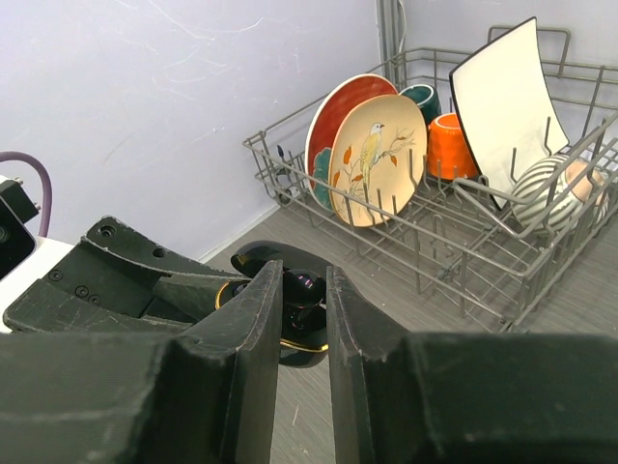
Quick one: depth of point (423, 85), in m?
0.715m or so.

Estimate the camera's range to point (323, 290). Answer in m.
Close to 0.149m.

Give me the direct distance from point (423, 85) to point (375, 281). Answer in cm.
roughly 40.1cm

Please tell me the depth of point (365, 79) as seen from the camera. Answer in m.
Point (365, 79) sits about 0.534m away.

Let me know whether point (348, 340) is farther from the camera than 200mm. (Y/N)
N

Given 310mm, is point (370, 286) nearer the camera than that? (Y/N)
N

